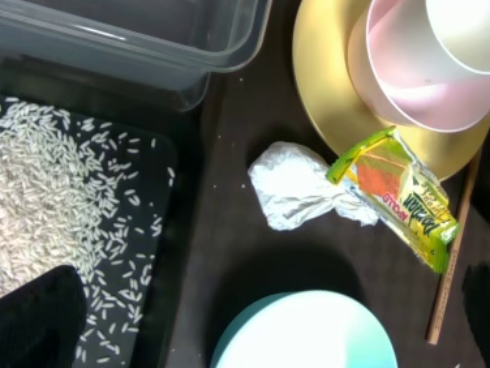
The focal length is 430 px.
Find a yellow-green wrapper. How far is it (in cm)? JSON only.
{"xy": [379, 170], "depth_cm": 27.8}
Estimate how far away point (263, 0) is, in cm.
19.2
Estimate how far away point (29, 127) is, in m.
0.243
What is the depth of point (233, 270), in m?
0.274
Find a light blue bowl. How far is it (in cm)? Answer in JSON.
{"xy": [308, 330], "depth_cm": 27.4}
